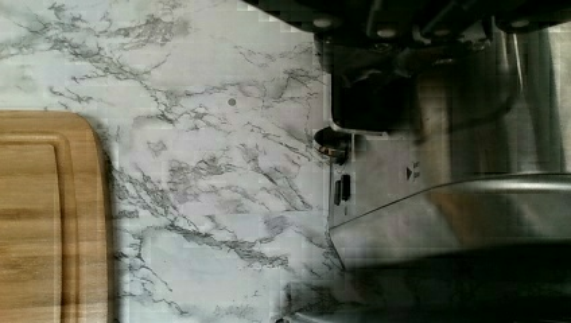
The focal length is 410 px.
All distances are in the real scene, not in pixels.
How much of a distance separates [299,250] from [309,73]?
0.464 feet

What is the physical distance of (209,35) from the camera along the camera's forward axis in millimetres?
330

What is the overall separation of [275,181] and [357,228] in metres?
0.095

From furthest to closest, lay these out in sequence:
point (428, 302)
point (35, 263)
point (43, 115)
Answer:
point (428, 302) → point (43, 115) → point (35, 263)

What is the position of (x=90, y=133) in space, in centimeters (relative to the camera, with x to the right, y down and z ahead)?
(-13.2, -1.5, 27.5)

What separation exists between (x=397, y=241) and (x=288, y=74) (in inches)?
7.27

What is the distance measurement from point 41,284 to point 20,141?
9.1 centimetres

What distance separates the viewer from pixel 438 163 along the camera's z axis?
158mm

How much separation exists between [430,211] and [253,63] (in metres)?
0.211

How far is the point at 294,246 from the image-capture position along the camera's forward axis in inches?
11.64

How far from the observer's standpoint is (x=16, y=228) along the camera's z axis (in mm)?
251

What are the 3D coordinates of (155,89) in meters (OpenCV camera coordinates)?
(-0.102, -0.051, 0.311)

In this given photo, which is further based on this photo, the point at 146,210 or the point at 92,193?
the point at 146,210

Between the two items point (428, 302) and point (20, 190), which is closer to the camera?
point (20, 190)

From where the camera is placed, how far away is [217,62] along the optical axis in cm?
32.6

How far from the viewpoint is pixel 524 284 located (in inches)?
12.58

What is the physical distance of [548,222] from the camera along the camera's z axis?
14.2cm

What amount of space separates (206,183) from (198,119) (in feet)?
0.164

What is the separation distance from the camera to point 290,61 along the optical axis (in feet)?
1.105

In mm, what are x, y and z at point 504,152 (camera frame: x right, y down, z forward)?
(74, -2, 145)

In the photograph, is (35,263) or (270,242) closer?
(35,263)

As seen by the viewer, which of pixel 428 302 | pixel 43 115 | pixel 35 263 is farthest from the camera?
pixel 428 302

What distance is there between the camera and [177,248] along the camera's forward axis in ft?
0.924
